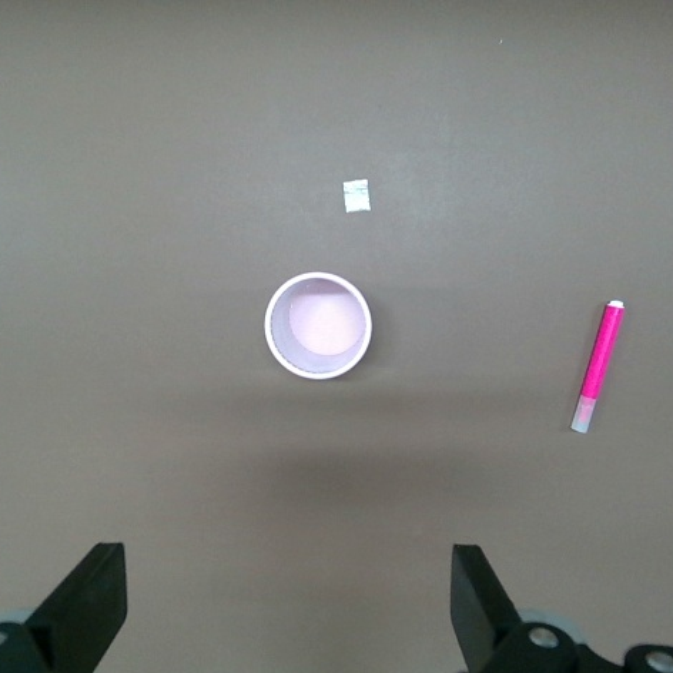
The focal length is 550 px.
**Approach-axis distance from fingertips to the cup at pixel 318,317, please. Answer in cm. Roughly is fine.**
37 centimeters

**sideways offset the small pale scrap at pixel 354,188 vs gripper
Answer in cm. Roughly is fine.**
4 centimeters to the right

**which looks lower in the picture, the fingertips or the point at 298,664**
the point at 298,664

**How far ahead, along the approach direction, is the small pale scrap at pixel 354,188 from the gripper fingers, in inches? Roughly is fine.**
15 inches

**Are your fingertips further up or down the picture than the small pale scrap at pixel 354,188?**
down

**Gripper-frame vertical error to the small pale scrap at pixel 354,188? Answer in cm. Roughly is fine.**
18 centimeters up

